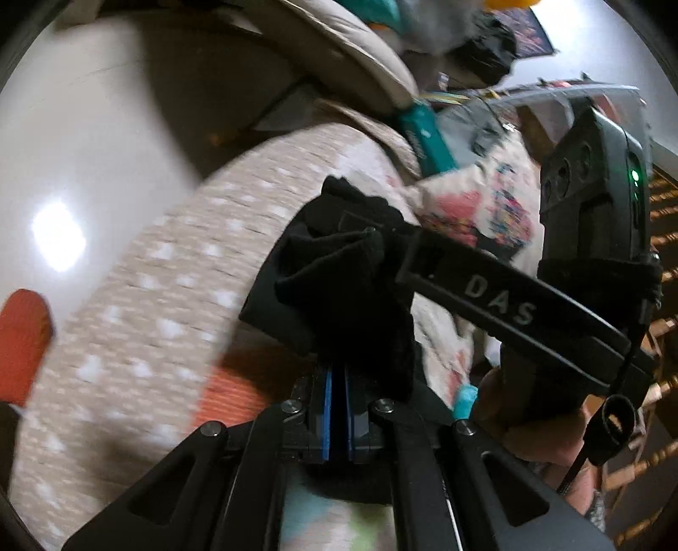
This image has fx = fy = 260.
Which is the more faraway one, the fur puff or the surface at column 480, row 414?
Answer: not in frame
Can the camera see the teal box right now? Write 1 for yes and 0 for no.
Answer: 1
